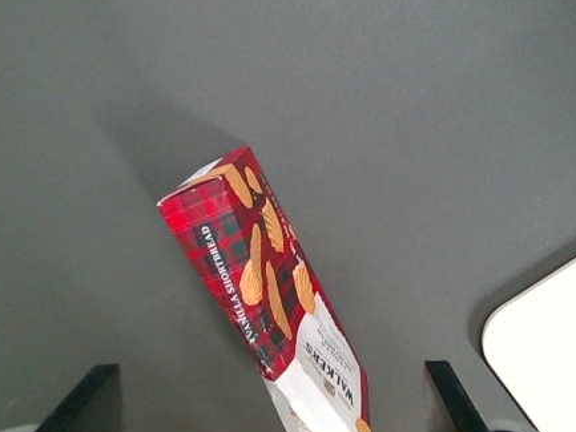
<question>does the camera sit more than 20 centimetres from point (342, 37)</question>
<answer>Yes</answer>
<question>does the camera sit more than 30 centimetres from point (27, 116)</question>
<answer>Yes</answer>
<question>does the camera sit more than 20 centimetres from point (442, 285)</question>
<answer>Yes</answer>
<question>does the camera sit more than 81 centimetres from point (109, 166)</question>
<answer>No</answer>
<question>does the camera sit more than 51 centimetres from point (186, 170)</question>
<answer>No</answer>
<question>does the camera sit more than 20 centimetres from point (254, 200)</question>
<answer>Yes</answer>
